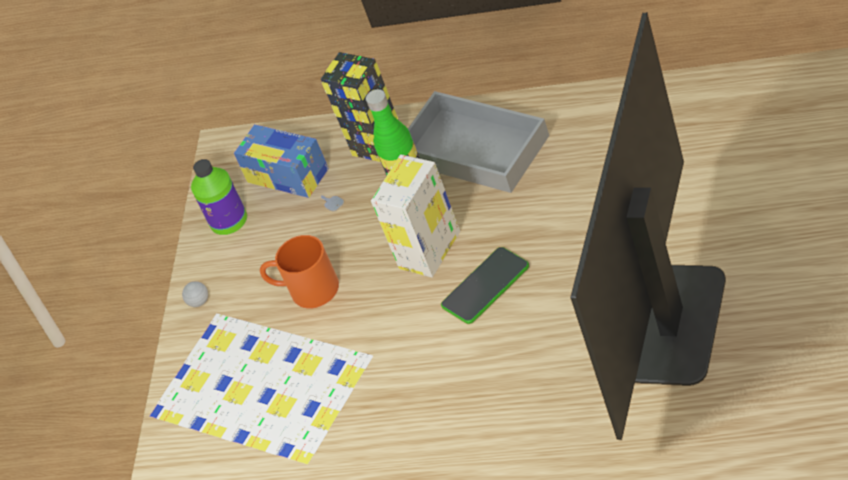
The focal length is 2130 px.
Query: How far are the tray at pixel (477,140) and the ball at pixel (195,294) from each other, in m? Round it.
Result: 0.5 m
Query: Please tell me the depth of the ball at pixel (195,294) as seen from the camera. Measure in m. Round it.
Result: 3.4 m
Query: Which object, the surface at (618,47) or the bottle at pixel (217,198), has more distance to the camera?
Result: the surface at (618,47)
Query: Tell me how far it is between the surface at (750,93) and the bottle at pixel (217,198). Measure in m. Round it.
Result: 0.9 m
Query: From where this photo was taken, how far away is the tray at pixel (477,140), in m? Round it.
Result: 3.5 m
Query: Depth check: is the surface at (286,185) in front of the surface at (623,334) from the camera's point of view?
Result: no
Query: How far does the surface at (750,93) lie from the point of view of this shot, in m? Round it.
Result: 3.4 m
